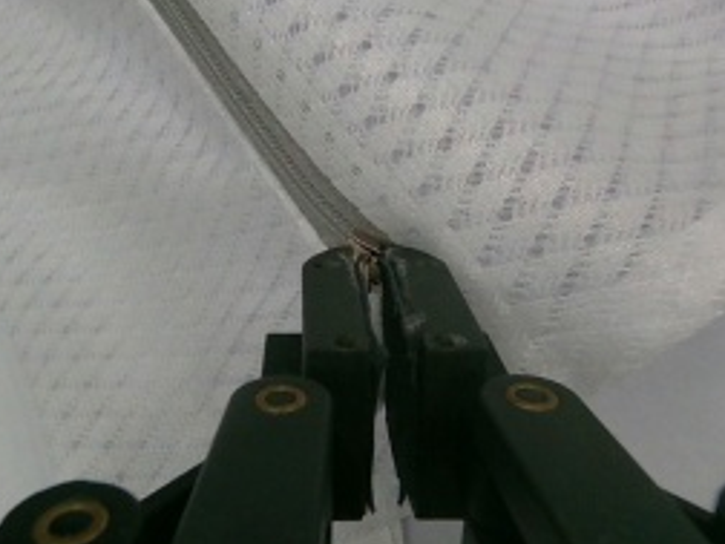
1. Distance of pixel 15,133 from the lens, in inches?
6 inches
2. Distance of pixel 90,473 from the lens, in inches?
5 inches
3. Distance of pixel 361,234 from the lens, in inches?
5 inches
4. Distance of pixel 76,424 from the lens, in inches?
5 inches
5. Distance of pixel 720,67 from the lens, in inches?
5 inches
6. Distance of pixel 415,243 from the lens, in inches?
4 inches
